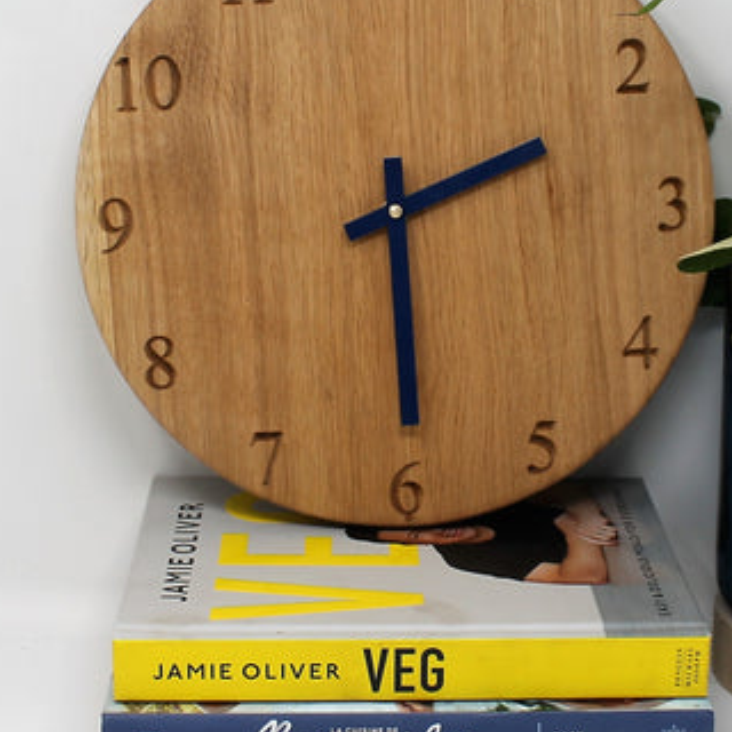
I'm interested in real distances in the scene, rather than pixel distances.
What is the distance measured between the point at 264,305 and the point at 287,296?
0.02 m

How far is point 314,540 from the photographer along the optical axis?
1.09m

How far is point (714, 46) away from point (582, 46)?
137mm

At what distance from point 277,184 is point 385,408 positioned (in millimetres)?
175

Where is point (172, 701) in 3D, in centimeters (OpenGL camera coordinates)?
(-12, -20, -94)

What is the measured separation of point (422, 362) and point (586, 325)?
0.39 ft

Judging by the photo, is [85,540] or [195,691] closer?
[195,691]

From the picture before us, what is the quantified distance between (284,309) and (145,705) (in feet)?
0.93

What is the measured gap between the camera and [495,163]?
104 cm

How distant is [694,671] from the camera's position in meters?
0.93

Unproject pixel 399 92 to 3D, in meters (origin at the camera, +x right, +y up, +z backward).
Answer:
(0.02, 0.19, -1.04)

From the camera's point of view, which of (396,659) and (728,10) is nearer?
(396,659)

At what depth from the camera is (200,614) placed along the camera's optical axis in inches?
38.1

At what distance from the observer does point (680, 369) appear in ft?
3.91

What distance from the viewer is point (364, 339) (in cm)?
107

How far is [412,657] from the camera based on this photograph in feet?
3.07

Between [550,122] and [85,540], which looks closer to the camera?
[550,122]

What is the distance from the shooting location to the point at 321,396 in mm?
1083

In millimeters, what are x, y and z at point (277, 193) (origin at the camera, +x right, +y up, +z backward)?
(-61, 120, -1055)

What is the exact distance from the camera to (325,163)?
1.05 meters

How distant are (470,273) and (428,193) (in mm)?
65
